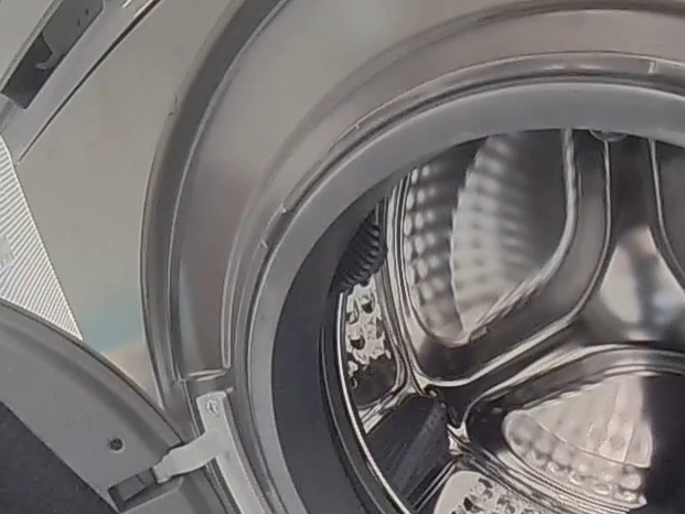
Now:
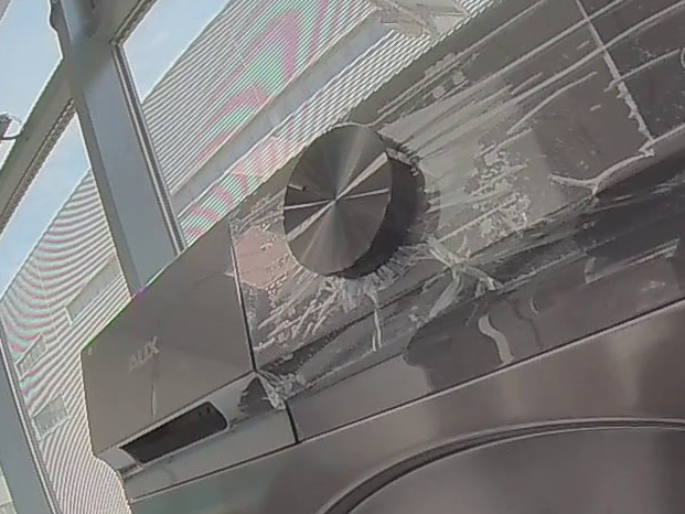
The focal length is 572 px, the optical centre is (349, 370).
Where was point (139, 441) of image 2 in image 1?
[17, 74]
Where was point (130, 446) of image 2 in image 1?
[9, 85]
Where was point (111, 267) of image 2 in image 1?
hidden
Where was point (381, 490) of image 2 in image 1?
[257, 15]
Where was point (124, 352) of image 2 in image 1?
out of view
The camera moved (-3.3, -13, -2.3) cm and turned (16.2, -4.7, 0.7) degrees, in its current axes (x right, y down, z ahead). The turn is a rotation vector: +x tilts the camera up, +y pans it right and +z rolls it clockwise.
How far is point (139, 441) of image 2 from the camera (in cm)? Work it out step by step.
Same point in image 1: (17, 74)
Lens distortion: too large to triangulate
Estimated depth ≈ 36.1 cm
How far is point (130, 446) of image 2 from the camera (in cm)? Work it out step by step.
Same point in image 1: (9, 85)
Lens distortion: too large to triangulate
Estimated depth ≈ 36.9 cm
